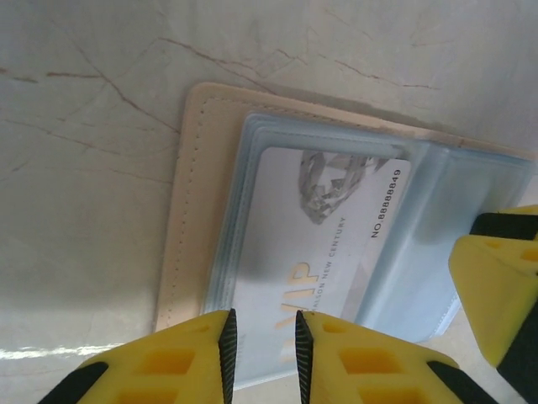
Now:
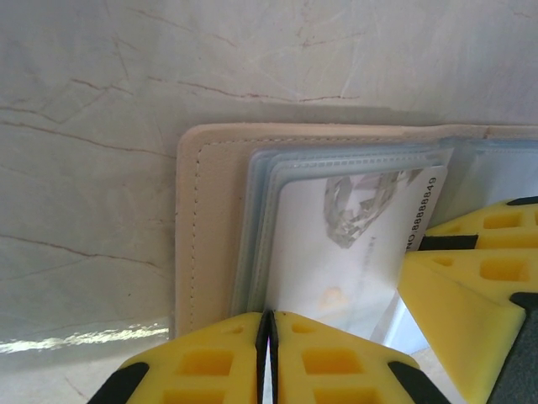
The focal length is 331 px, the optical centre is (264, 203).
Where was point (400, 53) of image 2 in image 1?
[472, 59]
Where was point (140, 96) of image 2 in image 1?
[311, 66]
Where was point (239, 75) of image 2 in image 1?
[370, 61]
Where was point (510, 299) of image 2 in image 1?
moved
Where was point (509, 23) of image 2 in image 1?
out of view
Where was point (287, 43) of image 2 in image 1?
[403, 42]
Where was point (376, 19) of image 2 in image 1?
[461, 32]
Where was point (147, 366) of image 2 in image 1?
on the gripper
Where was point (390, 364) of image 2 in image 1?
on the gripper
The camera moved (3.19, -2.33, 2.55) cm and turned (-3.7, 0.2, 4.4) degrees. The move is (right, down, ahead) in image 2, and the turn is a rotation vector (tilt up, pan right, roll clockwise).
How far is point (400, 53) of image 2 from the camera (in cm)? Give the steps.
Match in image 1: (472, 59)
Lens distortion: small
Corrected for the turn = (472, 59) rotated by (3.7, -0.2, -4.4) degrees = (464, 17)
Shift in x = 464 - 400 = 64 px
Pixels from centre = 464 - 264 = 200 px
Depth = (focal length · move right - pixels from centre · move ahead) / shift = (331 · 3.19 - 200 · 2.55) / 64 = (1055.89 - 510) / 64 = 545.89 / 64 = 8.5 cm
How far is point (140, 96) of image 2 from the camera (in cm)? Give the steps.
Match in image 1: (311, 66)
Lens distortion: small
Corrected for the turn = (311, 66) rotated by (3.7, -0.2, -4.4) degrees = (299, 37)
Shift in x = 299 - 140 = 159 px
Pixels from centre = 299 - 264 = 35 px
Depth = (focal length · move right - pixels from centre · move ahead) / shift = (331 · 3.19 - 35 · 2.55) / 159 = (1055.89 - 89.25) / 159 = 966.64 / 159 = 6.1 cm
